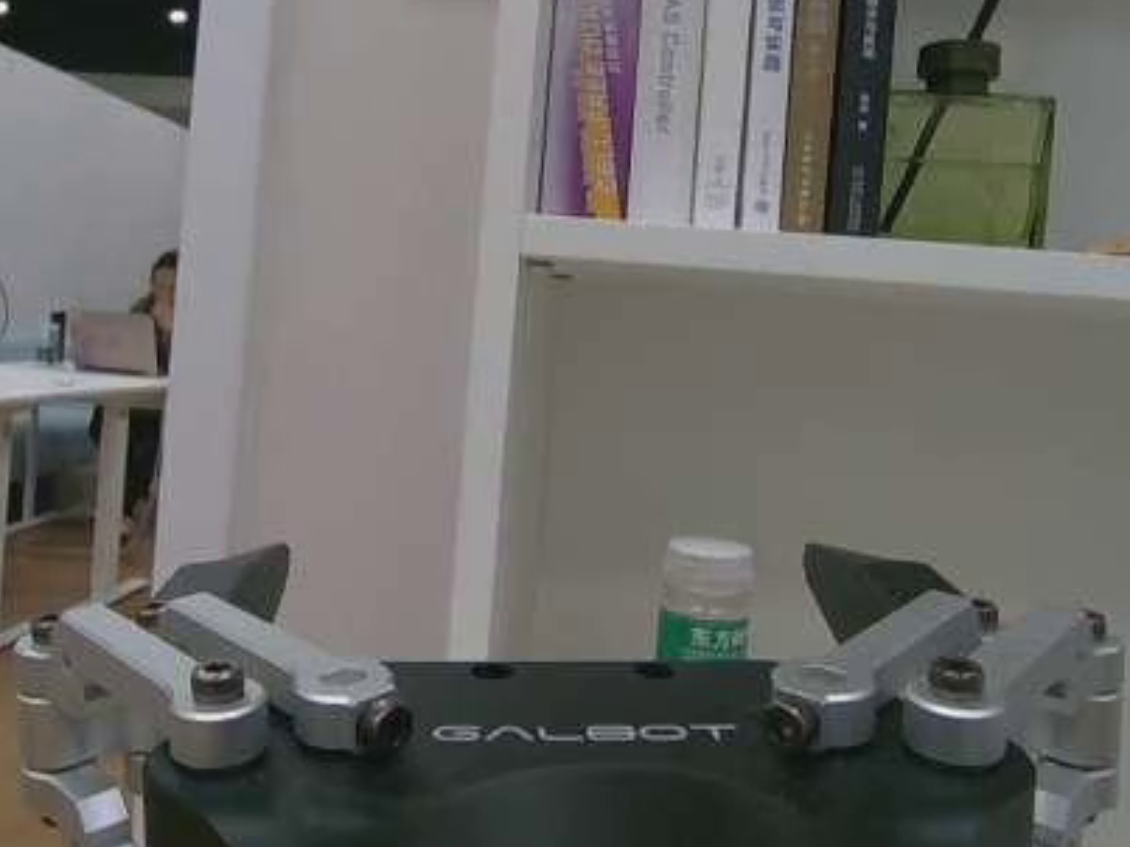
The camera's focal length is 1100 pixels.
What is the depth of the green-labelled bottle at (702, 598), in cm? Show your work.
Real size ≈ 3.9 cm
Edge pixels: (663, 597), (750, 600)
Size in pixels = √((750 − 663)² + (600 − 597)²) = 87 px
Distance from the camera = focal length × real size / size in pixels = 1100 × 3.9 / 87 = 49.3 cm
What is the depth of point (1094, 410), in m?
0.672
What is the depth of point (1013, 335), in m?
0.679
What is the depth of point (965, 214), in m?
0.566
